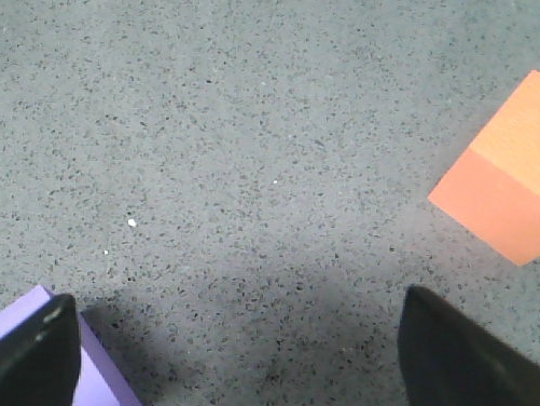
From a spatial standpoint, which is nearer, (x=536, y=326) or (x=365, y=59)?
(x=536, y=326)

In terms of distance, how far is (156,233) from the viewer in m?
0.289

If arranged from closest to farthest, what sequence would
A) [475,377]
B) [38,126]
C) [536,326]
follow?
[475,377] < [536,326] < [38,126]

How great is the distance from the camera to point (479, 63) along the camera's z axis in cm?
34.6

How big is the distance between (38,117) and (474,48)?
27.8cm

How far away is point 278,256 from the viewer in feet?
0.949

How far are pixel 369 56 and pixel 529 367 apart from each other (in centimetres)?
28.9

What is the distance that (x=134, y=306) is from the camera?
274 millimetres

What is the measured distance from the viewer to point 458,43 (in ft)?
1.152

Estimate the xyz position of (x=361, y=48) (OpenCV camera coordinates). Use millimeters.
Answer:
(59, -100, 345)

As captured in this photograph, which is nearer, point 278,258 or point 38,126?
point 278,258

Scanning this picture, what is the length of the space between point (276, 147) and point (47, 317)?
0.767 feet

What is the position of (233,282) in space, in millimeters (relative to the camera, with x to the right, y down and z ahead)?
(-20, 42, 282)

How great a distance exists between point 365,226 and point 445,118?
8.9 cm

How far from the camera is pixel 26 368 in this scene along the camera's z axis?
81mm

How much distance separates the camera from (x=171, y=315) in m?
0.274

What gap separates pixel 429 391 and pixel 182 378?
18.8 cm

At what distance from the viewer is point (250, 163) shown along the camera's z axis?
0.309 meters

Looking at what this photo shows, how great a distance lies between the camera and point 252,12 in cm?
35.1

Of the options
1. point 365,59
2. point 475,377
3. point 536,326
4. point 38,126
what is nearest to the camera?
point 475,377

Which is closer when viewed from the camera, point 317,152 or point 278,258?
point 278,258

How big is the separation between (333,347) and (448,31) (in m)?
0.219

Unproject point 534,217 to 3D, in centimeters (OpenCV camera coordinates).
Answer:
(12.2, 0.7, 25.7)
